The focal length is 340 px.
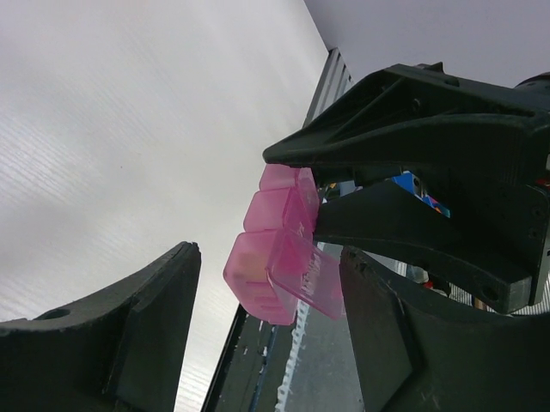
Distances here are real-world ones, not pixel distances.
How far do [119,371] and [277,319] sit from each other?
3.32 inches

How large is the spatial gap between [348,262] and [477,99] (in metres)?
0.077

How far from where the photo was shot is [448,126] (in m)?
0.120

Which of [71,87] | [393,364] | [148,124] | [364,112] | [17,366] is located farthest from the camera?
[148,124]

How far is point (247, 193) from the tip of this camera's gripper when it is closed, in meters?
0.282

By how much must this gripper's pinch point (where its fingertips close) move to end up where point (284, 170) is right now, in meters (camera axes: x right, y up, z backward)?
(0.008, 0.037, -0.024)

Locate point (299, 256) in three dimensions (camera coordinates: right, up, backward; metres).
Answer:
(0.010, -0.021, -0.144)

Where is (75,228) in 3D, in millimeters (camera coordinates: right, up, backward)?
(-151, -16, -253)

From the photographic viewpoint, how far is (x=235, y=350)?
0.379 metres

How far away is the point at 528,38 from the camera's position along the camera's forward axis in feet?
1.980

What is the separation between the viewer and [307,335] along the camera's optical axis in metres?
0.499

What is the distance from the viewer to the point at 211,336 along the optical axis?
35.2cm

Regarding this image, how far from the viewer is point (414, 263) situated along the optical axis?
170mm

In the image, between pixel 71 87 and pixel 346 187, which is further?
pixel 346 187

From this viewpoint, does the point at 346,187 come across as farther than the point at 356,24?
No

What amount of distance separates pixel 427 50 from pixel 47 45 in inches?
26.13

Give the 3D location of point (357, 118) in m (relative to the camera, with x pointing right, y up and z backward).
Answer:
(0.039, 0.043, -0.161)

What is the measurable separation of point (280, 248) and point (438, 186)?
9.5 cm

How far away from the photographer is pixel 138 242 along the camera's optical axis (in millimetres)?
295

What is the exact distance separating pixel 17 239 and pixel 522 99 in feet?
0.943

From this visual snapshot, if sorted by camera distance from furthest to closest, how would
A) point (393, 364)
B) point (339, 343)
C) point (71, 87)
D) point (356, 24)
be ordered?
point (356, 24)
point (339, 343)
point (71, 87)
point (393, 364)

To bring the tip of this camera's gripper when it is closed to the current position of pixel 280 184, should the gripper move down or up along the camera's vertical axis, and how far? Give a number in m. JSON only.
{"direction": "up", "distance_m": 0.030}

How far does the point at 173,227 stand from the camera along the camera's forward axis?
12.87 inches

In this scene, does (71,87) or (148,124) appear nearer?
(71,87)

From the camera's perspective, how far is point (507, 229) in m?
0.137

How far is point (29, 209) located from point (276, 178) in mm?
180

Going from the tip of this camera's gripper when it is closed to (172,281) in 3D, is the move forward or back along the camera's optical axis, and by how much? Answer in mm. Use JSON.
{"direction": "back", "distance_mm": 42}
